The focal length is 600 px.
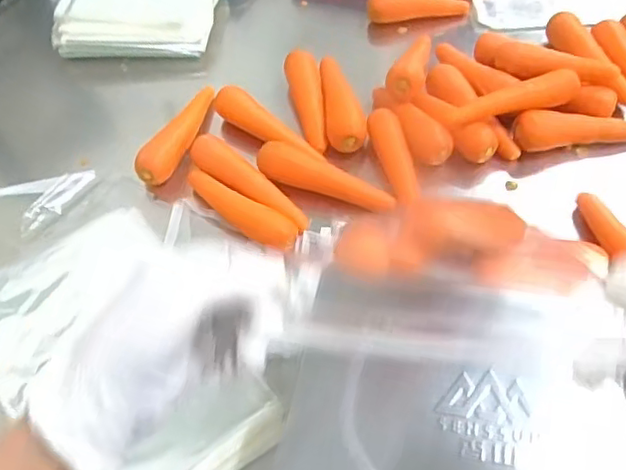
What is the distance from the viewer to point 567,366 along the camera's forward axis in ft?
1.508

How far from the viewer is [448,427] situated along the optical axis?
443mm

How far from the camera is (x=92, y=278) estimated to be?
2.109 feet

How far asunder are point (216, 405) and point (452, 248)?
0.259m

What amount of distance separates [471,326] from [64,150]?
709 mm

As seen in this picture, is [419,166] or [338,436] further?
[419,166]

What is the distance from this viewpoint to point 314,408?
1.505 feet

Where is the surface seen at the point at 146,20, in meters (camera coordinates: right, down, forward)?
(-0.247, -0.318, 0.897)

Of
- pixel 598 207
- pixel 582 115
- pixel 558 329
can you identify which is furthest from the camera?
pixel 582 115

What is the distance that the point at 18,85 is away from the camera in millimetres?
953

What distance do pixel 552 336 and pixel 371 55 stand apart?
597 mm

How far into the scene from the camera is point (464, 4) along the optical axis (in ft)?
3.005

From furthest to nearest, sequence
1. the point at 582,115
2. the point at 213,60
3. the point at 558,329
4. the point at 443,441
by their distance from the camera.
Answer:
the point at 213,60 → the point at 582,115 → the point at 558,329 → the point at 443,441

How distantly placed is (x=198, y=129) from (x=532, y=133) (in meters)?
0.413

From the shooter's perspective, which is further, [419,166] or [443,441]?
[419,166]

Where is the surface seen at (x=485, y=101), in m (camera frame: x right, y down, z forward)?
(0.206, -0.159, 0.721)

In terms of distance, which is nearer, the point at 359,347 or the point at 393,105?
the point at 359,347

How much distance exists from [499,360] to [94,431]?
0.313 m

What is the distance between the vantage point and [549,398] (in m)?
0.452

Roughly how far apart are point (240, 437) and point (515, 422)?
240 millimetres

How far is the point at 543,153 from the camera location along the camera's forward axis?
74.5 cm

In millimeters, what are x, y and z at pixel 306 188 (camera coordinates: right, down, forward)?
(-8, -55, 719)

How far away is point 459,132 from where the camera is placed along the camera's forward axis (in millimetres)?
707
